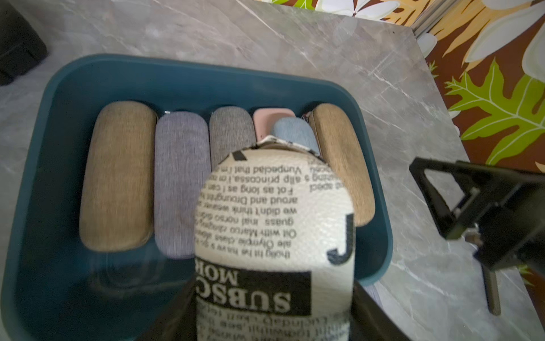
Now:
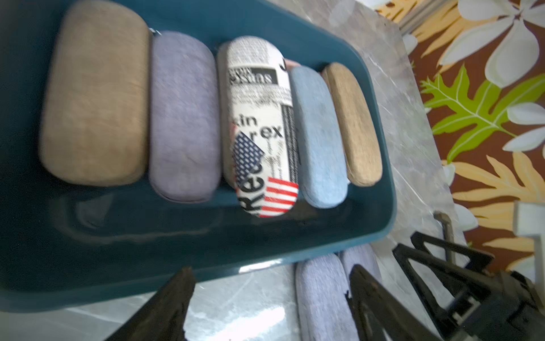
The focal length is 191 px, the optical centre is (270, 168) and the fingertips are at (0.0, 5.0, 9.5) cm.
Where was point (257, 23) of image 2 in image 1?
[242, 86]
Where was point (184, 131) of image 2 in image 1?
[179, 200]
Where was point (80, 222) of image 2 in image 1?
[109, 279]
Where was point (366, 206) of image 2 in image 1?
[369, 245]
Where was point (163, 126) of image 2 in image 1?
[162, 198]
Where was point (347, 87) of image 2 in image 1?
[332, 129]
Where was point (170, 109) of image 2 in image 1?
[167, 183]
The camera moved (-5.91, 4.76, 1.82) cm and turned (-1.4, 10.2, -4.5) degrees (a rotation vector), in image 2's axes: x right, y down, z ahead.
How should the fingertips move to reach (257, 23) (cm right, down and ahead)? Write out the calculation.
Match in image 1: (242, 86)
Lens distortion: small
With the camera's turn undone = (242, 86) rotated by (1.4, -10.2, 4.5) degrees = (213, 73)
Shift in y = 73 - 23 = 50 px
Pixels from centre = 73 - 168 = -95 px
Depth = (focal length * move down - pixels from centre * move ahead) / shift = (191 * 4.76 - (-95) * 1.82) / 50 = (909.16 - (-172.9)) / 50 = 1082.06 / 50 = 21.6 cm
Right of the camera ~ -1.5 cm
Down from the camera ~ -15.3 cm
Offset = (right, down, depth) - fingertips = (-1.5, -15.3, 21.6) - (0.0, 5.0, 9.5) = (-1.5, -20.3, 12.1) cm
If I closed now, would that point be between the fingertips? no
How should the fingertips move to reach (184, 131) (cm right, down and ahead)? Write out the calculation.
Match in image 1: (179, 200)
Lens distortion: small, but non-square pixels can throw off triangulation
Depth by eye ~ 16.6 cm
Right of the camera ~ -7.5 cm
Down from the camera ~ -3.0 cm
Offset = (right, down, depth) - fingertips = (-7.5, -3.0, 16.6) - (0.0, 5.0, 9.5) = (-7.5, -8.0, 7.1) cm
If I closed now, would that point be between the fingertips? no
